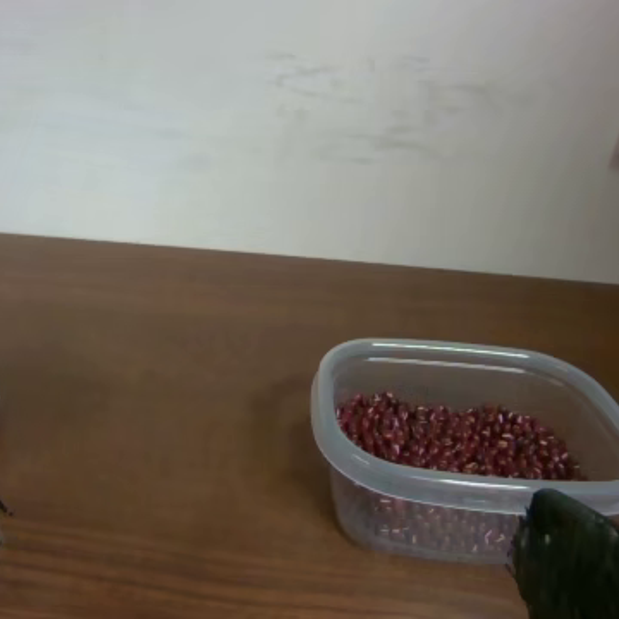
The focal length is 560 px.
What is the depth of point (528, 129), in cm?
55.3
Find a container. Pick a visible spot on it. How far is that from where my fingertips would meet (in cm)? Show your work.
Where the fingertips would meet: pixel (258, 513), depth ~ 9.5 cm
Container: pixel (415, 513), depth ~ 26.5 cm
Ahead = object depth - fingertip depth = 26.5 - 9.5 = 17.0 cm
Right of the fingertips ~ 7.4 cm
Down from the fingertips ~ 6.3 cm
Total distance = sqrt(ahead**2 + right**2 + down**2) = sqrt(17.0**2 + 7.4**2 + 6.3**2) = 19.6 cm
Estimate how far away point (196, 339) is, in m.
0.466
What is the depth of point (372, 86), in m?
0.542
